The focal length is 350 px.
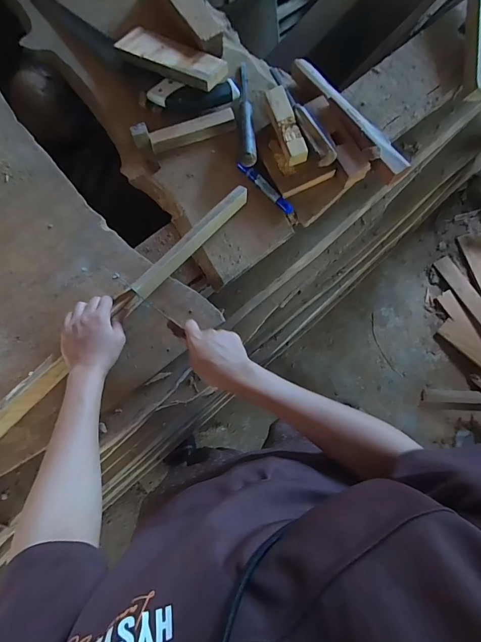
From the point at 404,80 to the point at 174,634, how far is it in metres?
0.906

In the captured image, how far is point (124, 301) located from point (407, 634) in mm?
510

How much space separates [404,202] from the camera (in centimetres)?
98.3

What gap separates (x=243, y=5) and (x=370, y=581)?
3.780ft

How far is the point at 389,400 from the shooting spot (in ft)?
4.566

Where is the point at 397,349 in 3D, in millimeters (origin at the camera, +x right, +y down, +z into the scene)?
(648, 116, 1456)

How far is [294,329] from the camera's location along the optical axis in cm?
100.9

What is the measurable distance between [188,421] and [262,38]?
105.4 centimetres

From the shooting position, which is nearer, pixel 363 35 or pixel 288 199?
pixel 288 199

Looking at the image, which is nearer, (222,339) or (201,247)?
(222,339)

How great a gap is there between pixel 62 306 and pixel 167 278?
7.30 inches

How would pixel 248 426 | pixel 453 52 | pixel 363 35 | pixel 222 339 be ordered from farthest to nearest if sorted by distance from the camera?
pixel 248 426 → pixel 363 35 → pixel 453 52 → pixel 222 339

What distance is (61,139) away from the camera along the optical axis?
31.95 inches

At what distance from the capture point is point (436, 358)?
1.453 metres

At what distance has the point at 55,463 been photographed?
389 millimetres

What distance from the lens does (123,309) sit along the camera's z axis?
0.565 metres

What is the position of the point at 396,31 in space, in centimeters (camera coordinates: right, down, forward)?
(37.9, -70.3, 85.7)

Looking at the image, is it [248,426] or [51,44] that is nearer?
[51,44]

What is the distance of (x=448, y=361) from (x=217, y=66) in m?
1.358

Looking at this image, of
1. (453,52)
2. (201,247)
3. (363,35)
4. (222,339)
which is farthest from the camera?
(363,35)

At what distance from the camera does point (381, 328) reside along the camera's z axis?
147.7 cm

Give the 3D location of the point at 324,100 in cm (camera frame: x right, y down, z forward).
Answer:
(15.2, -39.8, 63.6)

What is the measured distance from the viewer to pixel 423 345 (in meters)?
1.462
